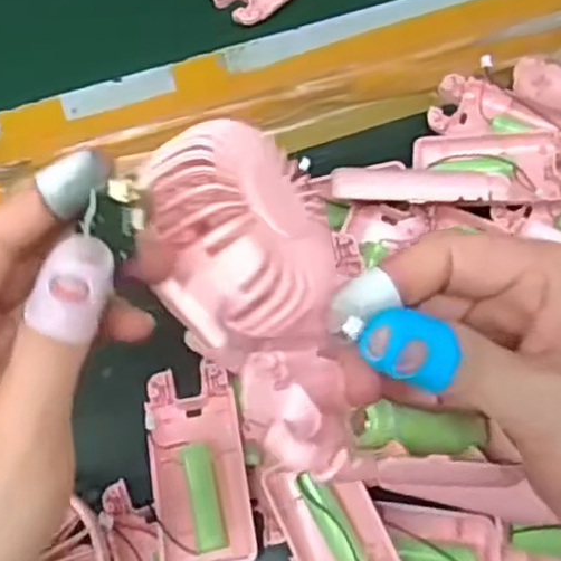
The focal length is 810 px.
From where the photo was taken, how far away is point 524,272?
0.242 meters

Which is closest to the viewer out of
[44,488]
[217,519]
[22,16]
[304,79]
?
[44,488]

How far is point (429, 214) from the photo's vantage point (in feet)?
1.461

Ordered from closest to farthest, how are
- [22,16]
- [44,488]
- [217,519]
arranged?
1. [44,488]
2. [217,519]
3. [22,16]

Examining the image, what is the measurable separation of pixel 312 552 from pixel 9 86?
16.86 inches

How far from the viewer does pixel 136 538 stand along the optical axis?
1.332ft

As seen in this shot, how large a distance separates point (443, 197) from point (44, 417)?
0.855ft

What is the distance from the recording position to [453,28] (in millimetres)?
492

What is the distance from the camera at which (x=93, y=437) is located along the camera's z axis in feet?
1.476

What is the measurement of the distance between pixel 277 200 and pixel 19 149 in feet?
0.732

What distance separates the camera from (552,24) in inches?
19.76

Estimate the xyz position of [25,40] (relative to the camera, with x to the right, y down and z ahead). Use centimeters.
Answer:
(-20.4, -19.1, 62.1)

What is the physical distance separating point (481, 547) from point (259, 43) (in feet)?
1.006

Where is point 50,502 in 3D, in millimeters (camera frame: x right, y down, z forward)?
(-66, 62, 238)

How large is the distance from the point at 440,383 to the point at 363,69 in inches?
11.66

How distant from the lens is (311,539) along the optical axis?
1.318ft

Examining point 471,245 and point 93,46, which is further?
point 93,46

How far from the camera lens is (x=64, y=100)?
478 mm

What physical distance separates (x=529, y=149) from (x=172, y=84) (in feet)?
0.711

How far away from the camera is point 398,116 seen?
492 mm

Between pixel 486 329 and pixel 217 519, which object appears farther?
pixel 217 519

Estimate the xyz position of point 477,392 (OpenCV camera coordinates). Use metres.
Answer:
(0.056, 0.031, 0.239)

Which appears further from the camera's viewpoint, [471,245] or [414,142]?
[414,142]
